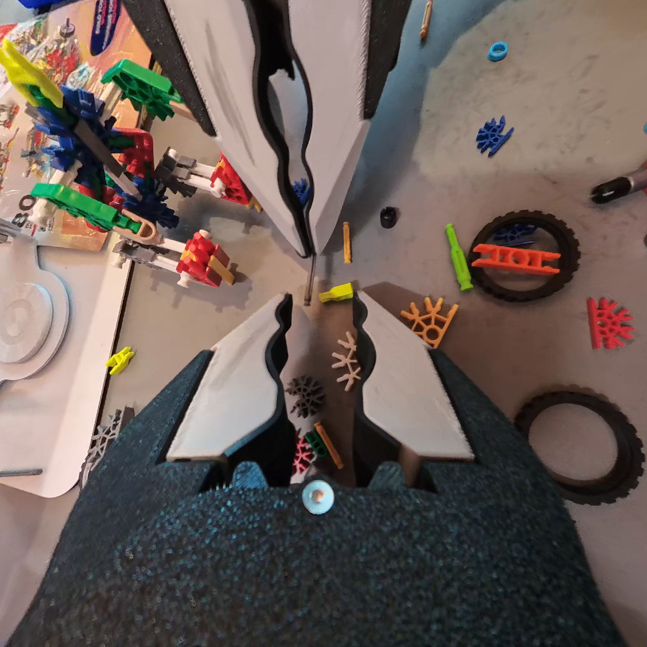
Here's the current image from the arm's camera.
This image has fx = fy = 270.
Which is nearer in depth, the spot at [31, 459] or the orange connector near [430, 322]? orange connector near [430, 322]
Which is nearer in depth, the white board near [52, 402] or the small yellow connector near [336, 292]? small yellow connector
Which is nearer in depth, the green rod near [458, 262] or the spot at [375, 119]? green rod near [458, 262]
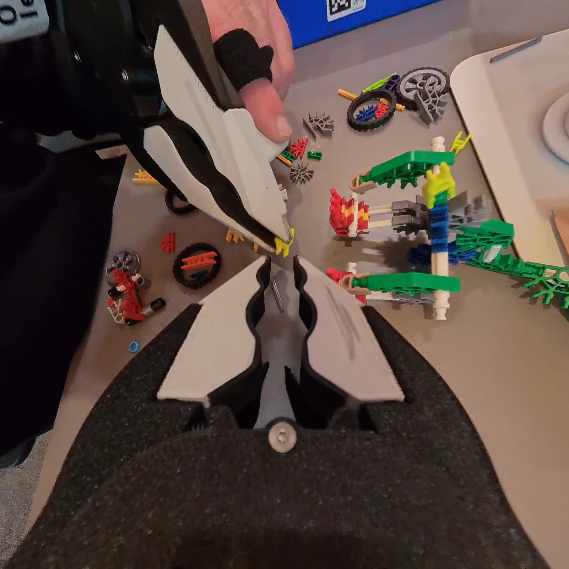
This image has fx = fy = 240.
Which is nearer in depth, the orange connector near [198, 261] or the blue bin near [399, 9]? orange connector
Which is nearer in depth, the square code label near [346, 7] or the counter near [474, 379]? counter
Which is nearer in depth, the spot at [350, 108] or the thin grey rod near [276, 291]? thin grey rod near [276, 291]
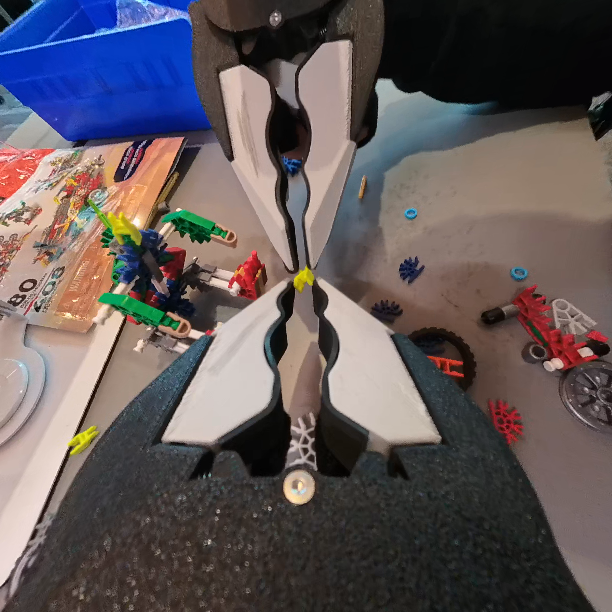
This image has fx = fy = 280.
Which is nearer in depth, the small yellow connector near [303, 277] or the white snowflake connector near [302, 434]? small yellow connector
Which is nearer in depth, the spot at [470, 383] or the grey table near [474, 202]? spot at [470, 383]
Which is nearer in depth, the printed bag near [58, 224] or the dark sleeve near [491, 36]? dark sleeve
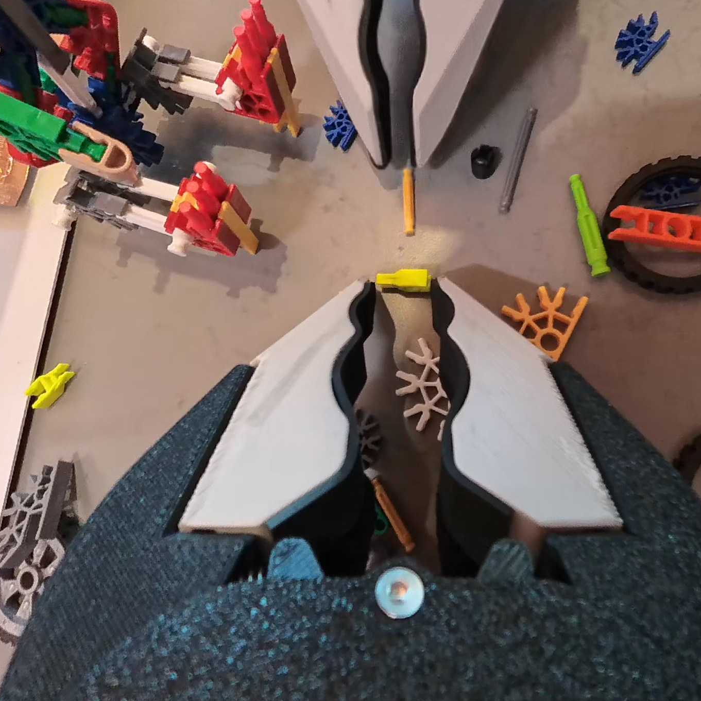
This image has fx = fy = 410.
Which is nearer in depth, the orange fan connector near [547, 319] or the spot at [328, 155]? orange fan connector near [547, 319]
